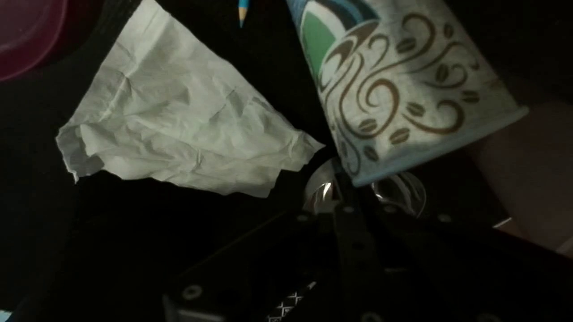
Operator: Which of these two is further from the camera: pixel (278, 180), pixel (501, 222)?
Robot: Pixel (501, 222)
